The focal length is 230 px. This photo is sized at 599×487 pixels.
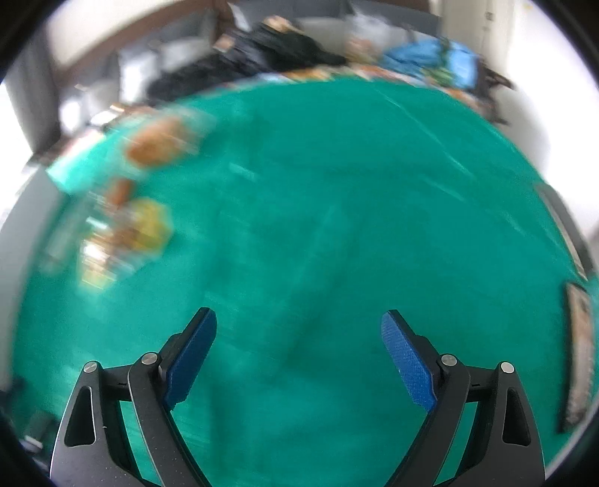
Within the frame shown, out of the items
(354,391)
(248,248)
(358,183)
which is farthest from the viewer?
(358,183)

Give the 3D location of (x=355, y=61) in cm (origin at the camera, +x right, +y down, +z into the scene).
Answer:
(26.8, -85.5, 78.5)

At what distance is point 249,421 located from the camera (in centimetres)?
9.5

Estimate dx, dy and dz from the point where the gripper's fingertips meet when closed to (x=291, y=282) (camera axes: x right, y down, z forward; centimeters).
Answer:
(-0.4, -1.5, 1.1)

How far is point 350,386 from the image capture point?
0.104 meters

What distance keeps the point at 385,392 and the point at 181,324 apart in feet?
0.415

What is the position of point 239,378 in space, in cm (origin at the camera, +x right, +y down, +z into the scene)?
(-3.1, 7.1, 10.9)

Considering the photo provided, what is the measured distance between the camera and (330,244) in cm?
15.4

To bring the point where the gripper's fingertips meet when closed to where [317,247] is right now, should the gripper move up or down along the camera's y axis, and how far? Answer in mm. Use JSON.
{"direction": "up", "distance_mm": 37}

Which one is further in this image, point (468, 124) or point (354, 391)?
point (468, 124)

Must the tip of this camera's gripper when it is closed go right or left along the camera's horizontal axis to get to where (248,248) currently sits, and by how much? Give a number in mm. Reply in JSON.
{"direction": "left", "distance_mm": 34}

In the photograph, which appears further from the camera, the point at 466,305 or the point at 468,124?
the point at 468,124

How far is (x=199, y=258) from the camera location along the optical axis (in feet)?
0.504

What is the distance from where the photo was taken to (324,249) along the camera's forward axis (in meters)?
0.152

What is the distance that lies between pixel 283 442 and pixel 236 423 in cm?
2.7

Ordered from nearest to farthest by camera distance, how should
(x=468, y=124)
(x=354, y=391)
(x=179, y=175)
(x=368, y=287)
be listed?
(x=354, y=391) < (x=368, y=287) < (x=179, y=175) < (x=468, y=124)

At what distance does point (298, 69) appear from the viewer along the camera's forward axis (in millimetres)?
683

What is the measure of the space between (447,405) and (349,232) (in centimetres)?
12.8

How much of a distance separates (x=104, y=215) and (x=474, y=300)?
1.148 feet

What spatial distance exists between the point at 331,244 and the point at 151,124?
255mm

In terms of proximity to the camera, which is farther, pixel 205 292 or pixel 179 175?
pixel 179 175

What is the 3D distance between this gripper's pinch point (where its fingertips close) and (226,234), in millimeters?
78

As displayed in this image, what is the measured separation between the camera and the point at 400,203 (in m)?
0.172

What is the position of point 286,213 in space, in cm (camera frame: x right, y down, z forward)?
(-0.8, -2.5, 17.2)

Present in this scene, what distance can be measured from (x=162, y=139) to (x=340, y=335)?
0.272 m

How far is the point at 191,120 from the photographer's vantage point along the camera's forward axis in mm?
246

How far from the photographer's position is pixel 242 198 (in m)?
0.185
